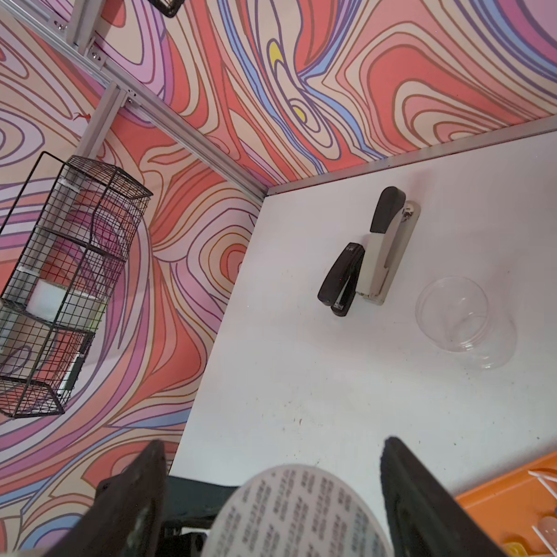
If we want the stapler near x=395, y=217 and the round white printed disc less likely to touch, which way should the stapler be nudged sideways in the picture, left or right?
Right
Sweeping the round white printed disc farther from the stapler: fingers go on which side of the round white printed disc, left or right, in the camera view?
Right
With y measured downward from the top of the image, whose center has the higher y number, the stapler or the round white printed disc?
The round white printed disc
